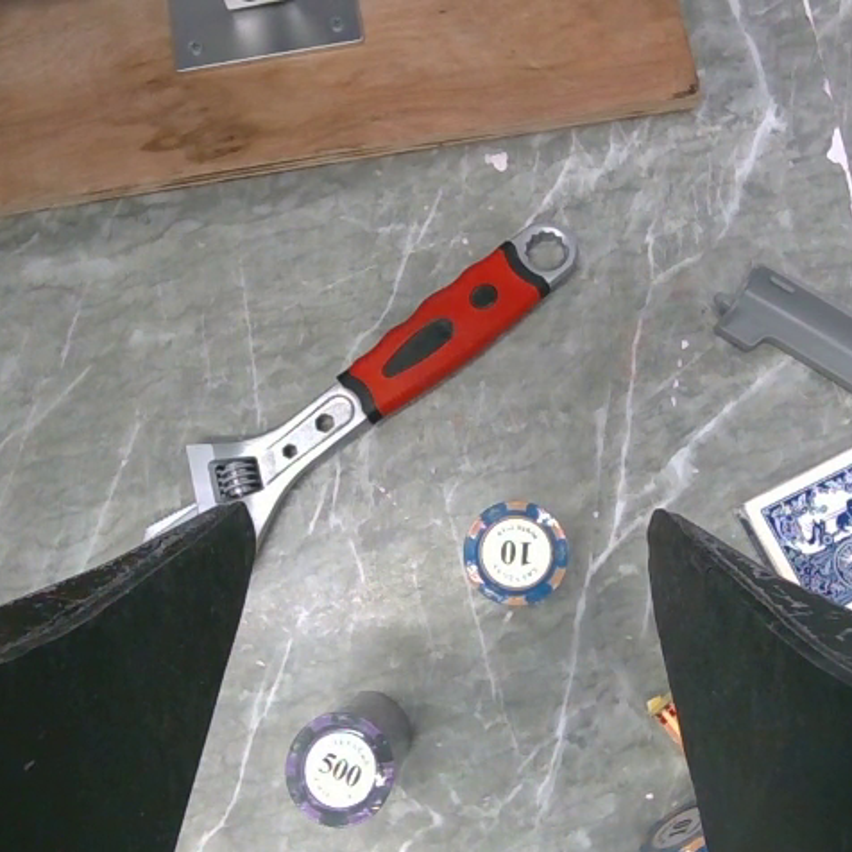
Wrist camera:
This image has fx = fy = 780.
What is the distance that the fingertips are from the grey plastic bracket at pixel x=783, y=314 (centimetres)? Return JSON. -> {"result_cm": 29}
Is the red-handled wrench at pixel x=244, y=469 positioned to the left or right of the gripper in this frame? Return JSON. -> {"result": "left"}
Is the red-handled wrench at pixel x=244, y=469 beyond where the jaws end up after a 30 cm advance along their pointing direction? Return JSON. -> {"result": false}
